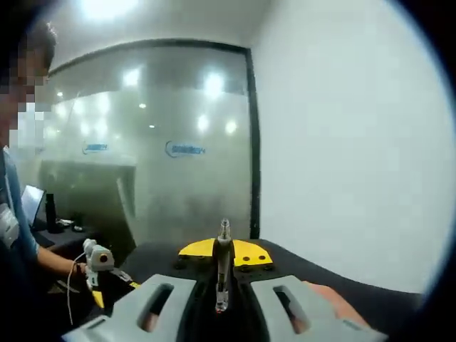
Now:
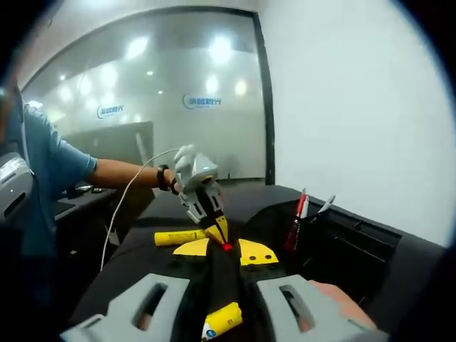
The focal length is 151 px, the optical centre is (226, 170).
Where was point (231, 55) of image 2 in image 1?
[222, 98]
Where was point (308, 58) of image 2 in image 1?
[301, 104]
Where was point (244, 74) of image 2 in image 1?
[233, 119]
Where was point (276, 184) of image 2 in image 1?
[261, 236]
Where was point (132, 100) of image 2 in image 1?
[118, 139]
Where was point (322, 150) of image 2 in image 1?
[309, 210]
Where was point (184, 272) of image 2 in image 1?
on the gripper
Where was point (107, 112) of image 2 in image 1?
[91, 149]
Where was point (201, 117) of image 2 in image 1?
[185, 166]
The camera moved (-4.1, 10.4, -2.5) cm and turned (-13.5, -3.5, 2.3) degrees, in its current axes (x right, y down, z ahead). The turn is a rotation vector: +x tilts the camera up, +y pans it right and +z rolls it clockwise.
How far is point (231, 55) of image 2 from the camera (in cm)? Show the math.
In image 1: (222, 98)
Lens distortion: too large to triangulate
Depth ≈ 85.3 cm
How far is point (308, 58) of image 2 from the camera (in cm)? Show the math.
In image 1: (301, 104)
Lens distortion: too large to triangulate
Depth ≈ 48.1 cm
